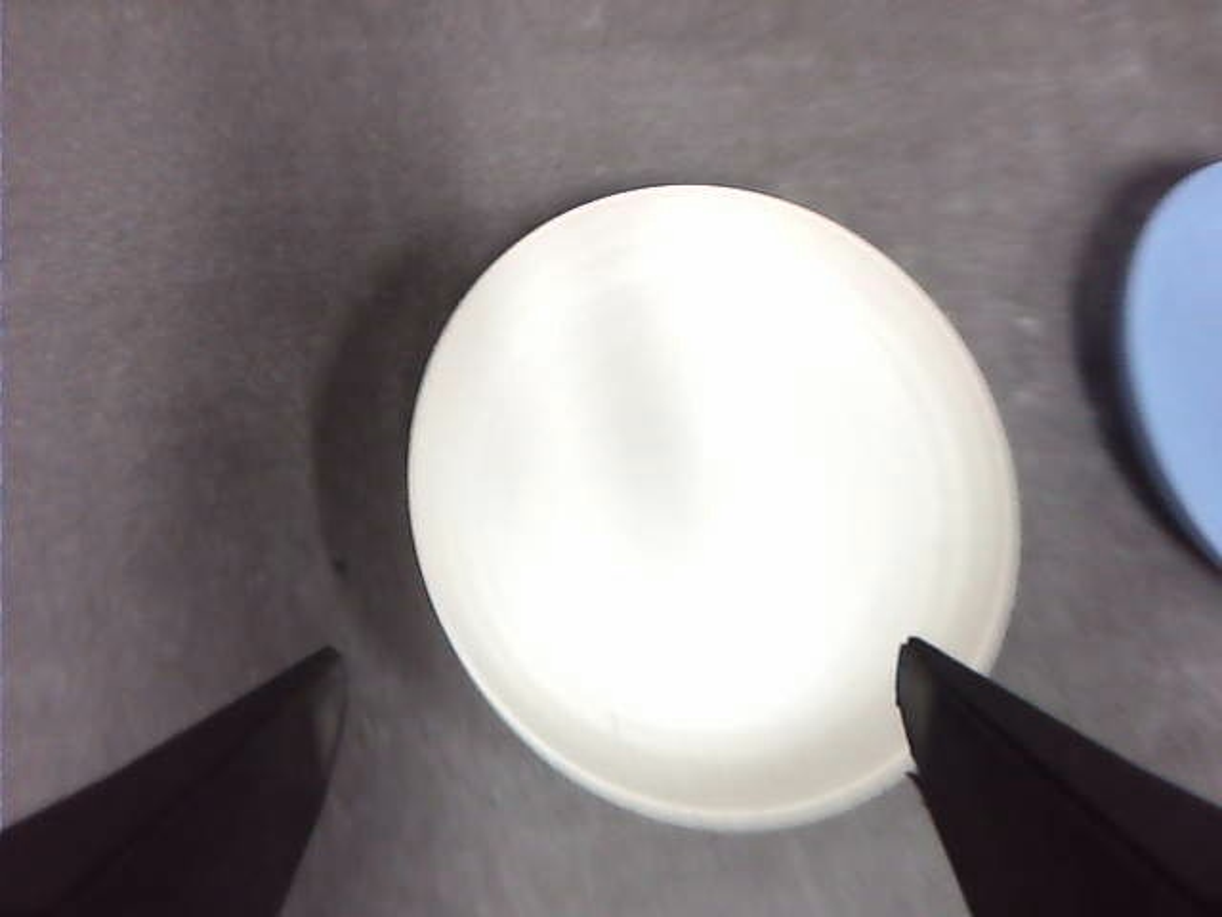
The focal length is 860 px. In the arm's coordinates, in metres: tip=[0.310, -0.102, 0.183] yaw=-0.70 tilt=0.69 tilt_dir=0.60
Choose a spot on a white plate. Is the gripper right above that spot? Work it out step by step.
White plate: pixel (707, 495)
Spot straight below the gripper: (526, 701)
Error right in the picture ≈ 0.061 m
Error up in the picture ≈ 0.069 m
Picture right, in the arm's axes = (cos(yaw), sin(yaw)) = (cos(-0.70), sin(-0.70)) = (0.765, -0.644)
Picture up, in the arm's axes = (-sin(yaw), cos(yaw)) = (0.644, 0.765)
Move = error right * picture right + error up * picture up = 0.061 * (0.765, -0.644) + 0.069 * (0.644, 0.765) = (0.091, 0.014) m
Goal = tip + move = (0.310, -0.102) + (0.091, 0.014) = (0.401, -0.088) m
Distance to move = sqrt(0.091^2 + 0.014^2) = 0.092 m
Lined up (within 0.02 m)? 0.092 >= 0.02, so no
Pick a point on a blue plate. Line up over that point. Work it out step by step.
Blue plate: pixel (1184, 363)
Spot straight below the gripper: (526, 701)
Error right in the picture ≈ 0.265 m
Error up in the picture ≈ 0.134 m
Picture right, in the arm's axes = (cos(yaw), sin(yaw)) = (cos(-0.70), sin(-0.70)) = (0.765, -0.644)
Picture up, in the arm's axes = (-sin(yaw), cos(yaw)) = (0.644, 0.765)
Move = error right * picture right + error up * picture up = 0.265 * (0.765, -0.644) + 0.134 * (0.644, 0.765) = (0.289, -0.068) m
Goal = tip + move = (0.310, -0.102) + (0.289, -0.068) = (0.599, -0.170) m
Distance to move = sqrt(0.289^2 + (-0.068)^2) = 0.297 m
Lined up before the move (within 0.02 m)? 0.297 >= 0.02, so no
